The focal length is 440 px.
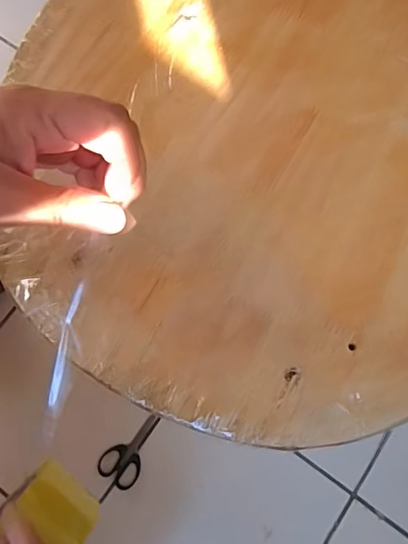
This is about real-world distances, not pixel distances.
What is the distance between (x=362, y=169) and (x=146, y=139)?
163 mm

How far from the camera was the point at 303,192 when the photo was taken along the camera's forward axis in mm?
315

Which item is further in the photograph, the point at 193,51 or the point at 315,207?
the point at 193,51

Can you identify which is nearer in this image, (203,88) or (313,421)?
(313,421)

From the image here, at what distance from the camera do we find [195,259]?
0.995ft

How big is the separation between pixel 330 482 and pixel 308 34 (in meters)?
0.598

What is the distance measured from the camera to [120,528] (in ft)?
2.220

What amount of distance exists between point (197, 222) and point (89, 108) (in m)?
0.131

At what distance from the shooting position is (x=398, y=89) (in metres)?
0.332

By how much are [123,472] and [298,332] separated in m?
0.527

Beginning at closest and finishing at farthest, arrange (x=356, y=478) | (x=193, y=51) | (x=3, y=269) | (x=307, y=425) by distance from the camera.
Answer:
(x=307, y=425) < (x=3, y=269) < (x=193, y=51) < (x=356, y=478)

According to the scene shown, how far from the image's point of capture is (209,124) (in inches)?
13.14

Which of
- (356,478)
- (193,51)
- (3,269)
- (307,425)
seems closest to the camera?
(307,425)

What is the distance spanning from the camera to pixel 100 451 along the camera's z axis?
0.709 metres

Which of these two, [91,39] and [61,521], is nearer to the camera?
[61,521]

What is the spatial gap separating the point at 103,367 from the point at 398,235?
217 mm

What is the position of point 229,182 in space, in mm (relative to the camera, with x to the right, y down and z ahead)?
(20, -67, 319)

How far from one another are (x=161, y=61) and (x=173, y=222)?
0.454ft

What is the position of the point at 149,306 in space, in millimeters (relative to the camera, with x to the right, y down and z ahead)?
(-35, 22, 295)

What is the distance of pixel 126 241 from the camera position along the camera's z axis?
0.307 meters

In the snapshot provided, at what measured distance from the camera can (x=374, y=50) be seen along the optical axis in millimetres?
342

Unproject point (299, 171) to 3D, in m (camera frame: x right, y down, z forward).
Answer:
(0.072, -0.075, 0.320)

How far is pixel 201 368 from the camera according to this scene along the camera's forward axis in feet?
0.934
